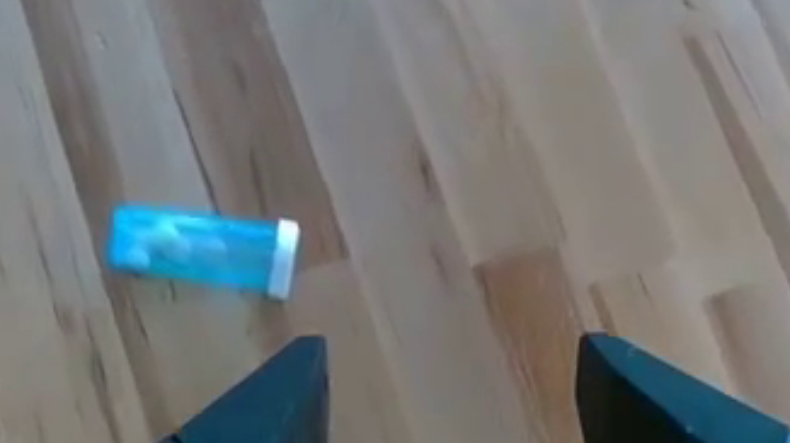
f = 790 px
Do you know how wide the light blue bottle is?
Answer:
2.5 cm
Estimate depth: the light blue bottle.
Answer:
27.3 cm
What length does the light blue bottle have?
Answer:
6.4 cm
